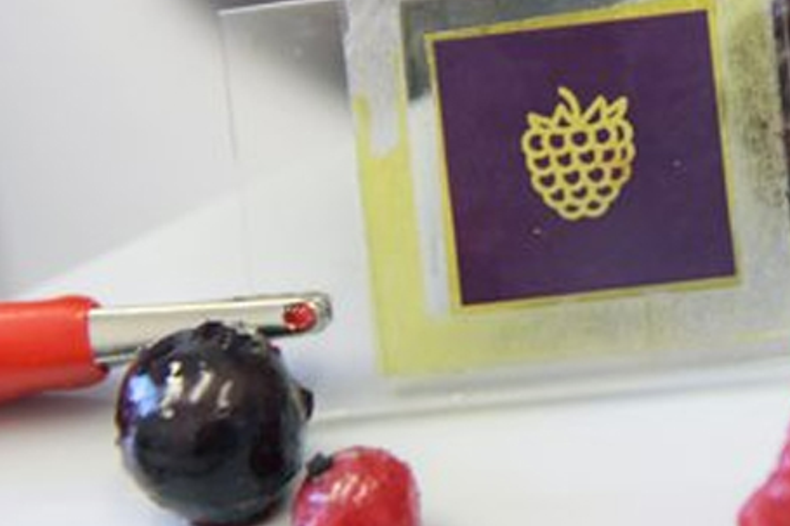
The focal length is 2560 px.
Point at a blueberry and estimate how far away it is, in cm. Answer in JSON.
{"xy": [212, 426], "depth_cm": 13.1}
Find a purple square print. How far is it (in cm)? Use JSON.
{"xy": [598, 153], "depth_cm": 14.4}
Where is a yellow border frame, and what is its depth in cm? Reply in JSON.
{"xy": [533, 328], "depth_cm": 14.5}
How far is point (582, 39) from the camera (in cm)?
14.5
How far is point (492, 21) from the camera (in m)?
0.145
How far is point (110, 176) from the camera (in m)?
0.203
